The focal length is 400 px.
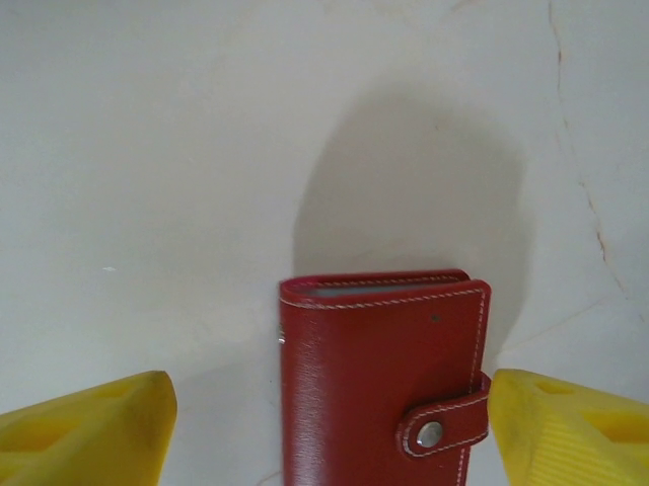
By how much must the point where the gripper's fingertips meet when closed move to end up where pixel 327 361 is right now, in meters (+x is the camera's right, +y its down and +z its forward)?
(-0.001, 0.003, 0.033)

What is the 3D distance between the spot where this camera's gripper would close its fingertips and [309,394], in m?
0.04

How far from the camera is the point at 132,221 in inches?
4.99

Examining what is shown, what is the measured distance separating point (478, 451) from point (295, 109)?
0.16 m

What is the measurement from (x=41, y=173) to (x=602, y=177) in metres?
0.20

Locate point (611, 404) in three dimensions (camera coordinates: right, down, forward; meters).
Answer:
(0.052, 0.029, 0.071)

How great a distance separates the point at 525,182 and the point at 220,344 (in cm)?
12.7

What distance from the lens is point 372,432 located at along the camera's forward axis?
0.13m

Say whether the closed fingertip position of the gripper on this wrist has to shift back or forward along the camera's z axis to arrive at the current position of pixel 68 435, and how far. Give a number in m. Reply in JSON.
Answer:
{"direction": "back", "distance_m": 0.028}

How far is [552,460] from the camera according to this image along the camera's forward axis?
6.9 cm

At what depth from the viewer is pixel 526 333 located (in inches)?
6.47

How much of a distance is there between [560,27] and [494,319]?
109 mm

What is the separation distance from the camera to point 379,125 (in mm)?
134

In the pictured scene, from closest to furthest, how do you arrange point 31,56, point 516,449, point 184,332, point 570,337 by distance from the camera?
point 516,449 → point 31,56 → point 184,332 → point 570,337

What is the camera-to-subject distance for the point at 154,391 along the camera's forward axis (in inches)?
3.34

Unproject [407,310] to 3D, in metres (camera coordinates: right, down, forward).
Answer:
(0.026, 0.022, 0.129)

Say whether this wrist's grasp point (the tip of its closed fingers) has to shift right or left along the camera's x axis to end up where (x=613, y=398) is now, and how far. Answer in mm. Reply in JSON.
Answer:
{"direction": "right", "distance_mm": 52}

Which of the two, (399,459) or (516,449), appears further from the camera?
(399,459)

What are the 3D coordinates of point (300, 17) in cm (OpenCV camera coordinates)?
(-0.7, -6.9, 12.2)

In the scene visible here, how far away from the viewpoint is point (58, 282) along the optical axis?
0.417ft

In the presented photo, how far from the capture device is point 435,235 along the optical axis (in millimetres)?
147

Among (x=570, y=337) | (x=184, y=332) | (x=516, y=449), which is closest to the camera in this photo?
(x=516, y=449)

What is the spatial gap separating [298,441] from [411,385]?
0.04m

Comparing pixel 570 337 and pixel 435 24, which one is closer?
pixel 435 24

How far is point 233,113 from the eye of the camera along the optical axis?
0.12m

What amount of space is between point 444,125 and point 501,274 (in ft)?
0.21
